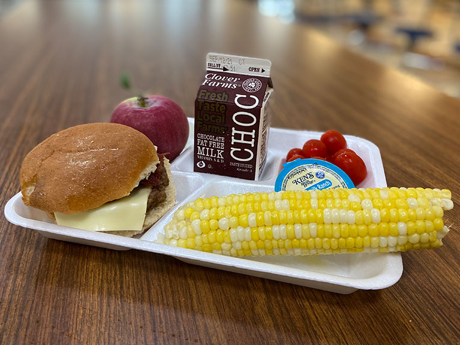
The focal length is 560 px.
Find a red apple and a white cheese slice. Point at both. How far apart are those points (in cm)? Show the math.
Red apple: pixel (156, 121), depth ≈ 43.9 cm
White cheese slice: pixel (111, 214), depth ≈ 36.0 cm
Offset in the image plane ≈ 6.9 cm
Depth offset = 43.9 - 36.0 = 7.9 cm
Distance = √(offset in the image plane² + depth offset²) = √(6.9² + 7.9²) = 10.5 cm
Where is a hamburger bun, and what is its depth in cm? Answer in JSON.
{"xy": [89, 169], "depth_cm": 35.3}
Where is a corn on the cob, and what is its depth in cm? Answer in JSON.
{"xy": [311, 221], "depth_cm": 33.2}
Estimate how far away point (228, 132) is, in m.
0.429
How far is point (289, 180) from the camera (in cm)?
40.0
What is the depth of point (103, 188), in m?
0.354
